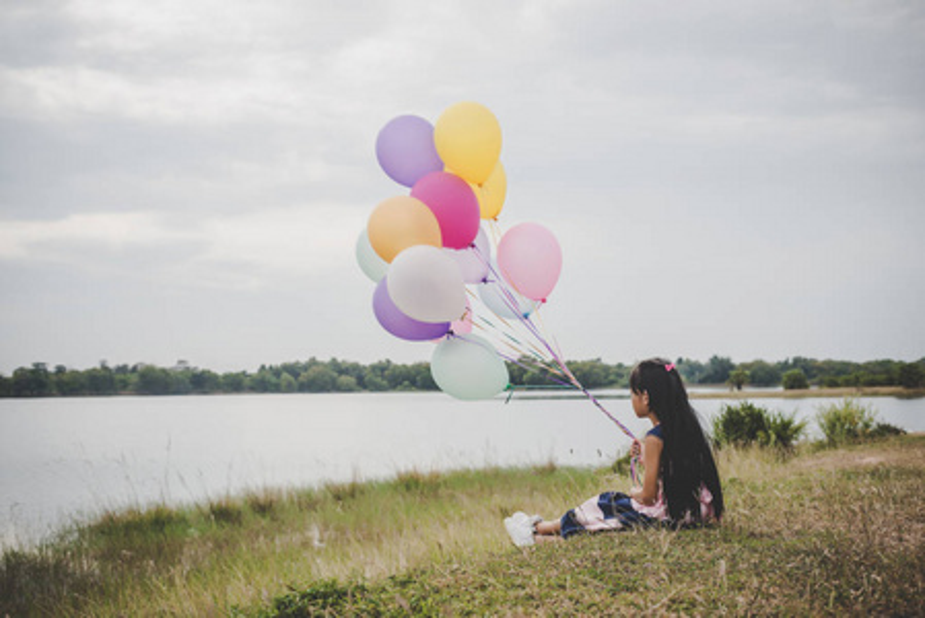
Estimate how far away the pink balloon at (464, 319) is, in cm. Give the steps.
Edge pixels: (469, 301), (449, 330)
True size ≈ 32.8 cm
Size in the image = sqrt((469 - 449)^2 + (330 - 301)^2) = 35 px
Focal length ≈ 590 px
Distance from the camera = focal length * true size / size in the image = 590 * 32.8 / 35 = 552.9 cm
